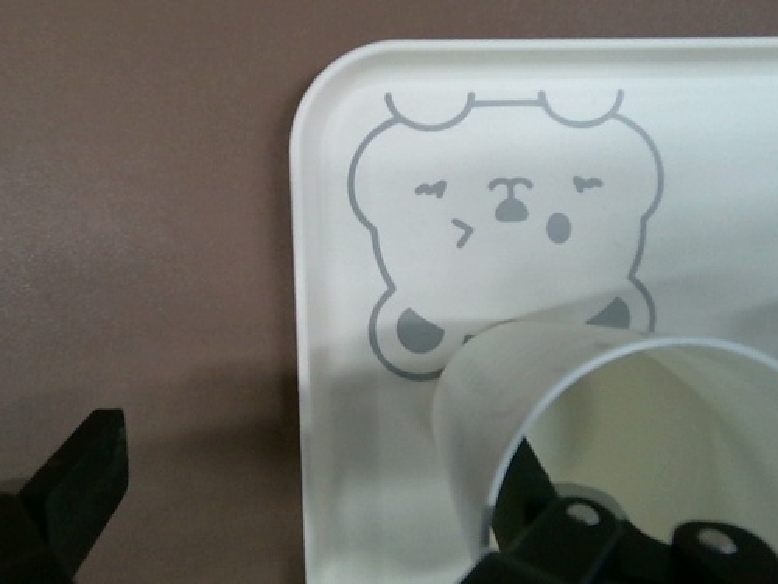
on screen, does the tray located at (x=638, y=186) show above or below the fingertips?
Above.
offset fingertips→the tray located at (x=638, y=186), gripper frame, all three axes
11 cm right, 7 cm up, 4 cm forward.
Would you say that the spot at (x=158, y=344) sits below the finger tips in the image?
No.
